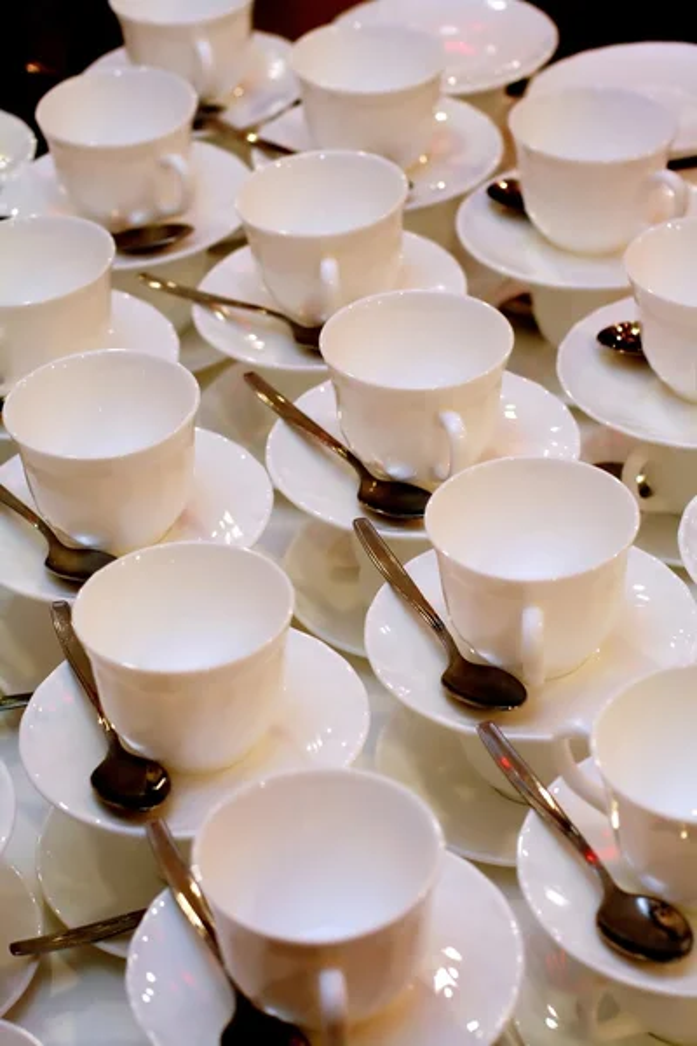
The length of the white saucer at (284, 748) is what? Measure in centimeters. Leave out the unit.
13.7
The length of the spoon bowl at (152, 237) is what? Measure in centimeters. Leave out the unit.
4.3
Can you tell whether the ceramic cup at (323, 893) is broader than 4 cm? Write 1 for yes and 0 for no.
1
